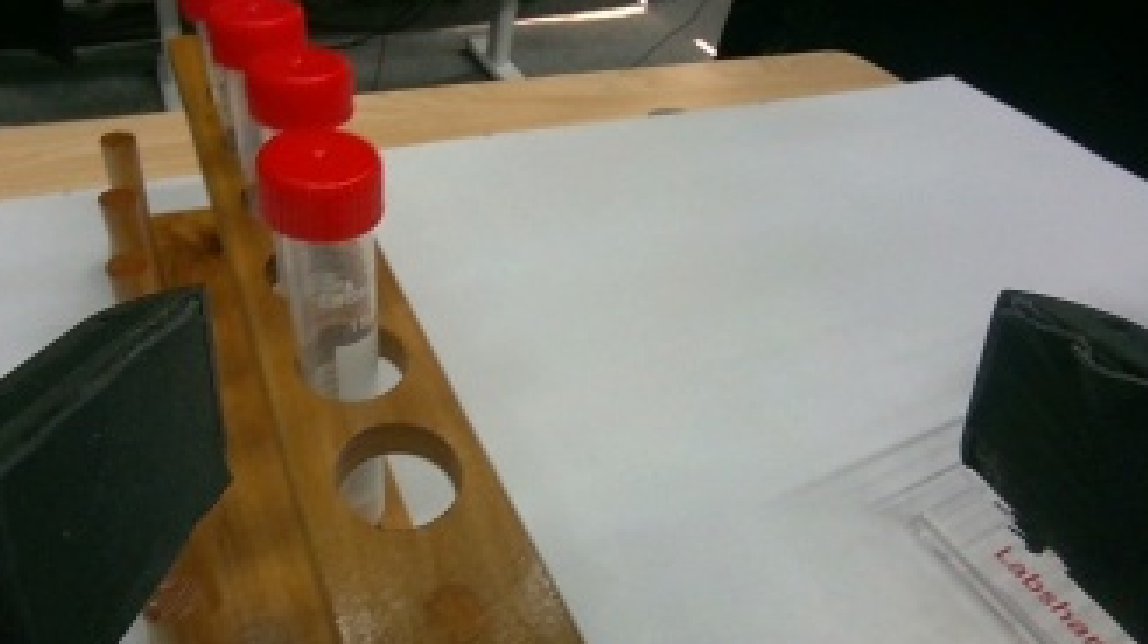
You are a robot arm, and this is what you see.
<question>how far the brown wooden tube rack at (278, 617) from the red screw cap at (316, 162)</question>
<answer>11.7 cm</answer>
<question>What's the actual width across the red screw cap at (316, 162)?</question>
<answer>2.0 cm</answer>
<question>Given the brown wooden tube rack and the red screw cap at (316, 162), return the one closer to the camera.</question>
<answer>the red screw cap</answer>
